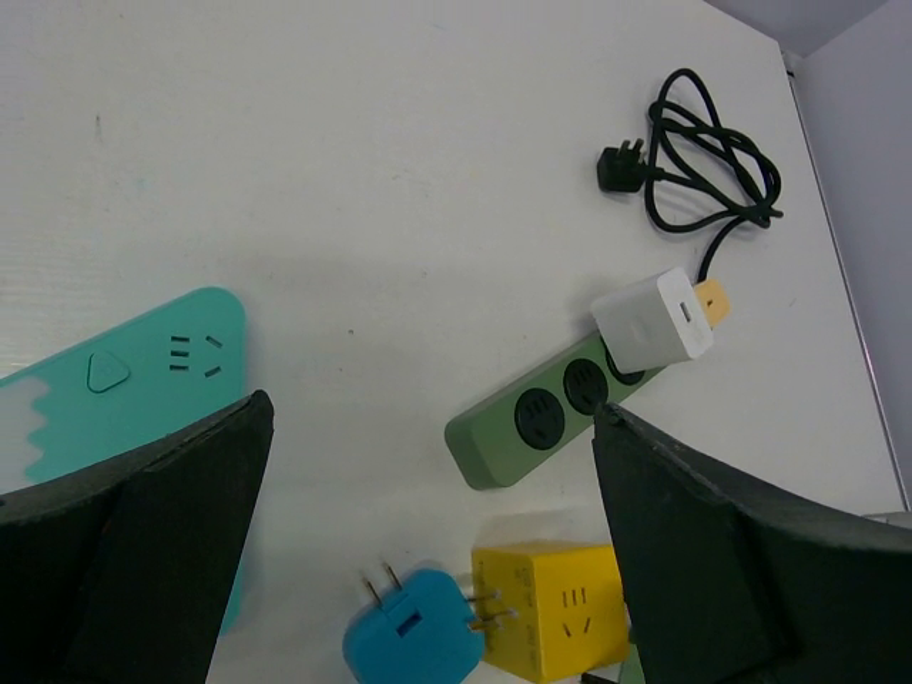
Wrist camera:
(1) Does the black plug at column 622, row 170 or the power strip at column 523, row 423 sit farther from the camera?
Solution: Looks like the black plug.
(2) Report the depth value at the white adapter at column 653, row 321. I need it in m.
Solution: Close to 0.336 meters.
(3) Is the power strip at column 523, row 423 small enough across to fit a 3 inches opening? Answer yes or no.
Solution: Yes.
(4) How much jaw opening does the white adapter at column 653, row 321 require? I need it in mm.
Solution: Around 53 millimeters, I'd say.
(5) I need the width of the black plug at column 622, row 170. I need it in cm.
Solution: It's about 3.7 centimeters across.
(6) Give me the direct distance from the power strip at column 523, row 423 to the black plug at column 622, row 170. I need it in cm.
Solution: About 23.8 centimeters.
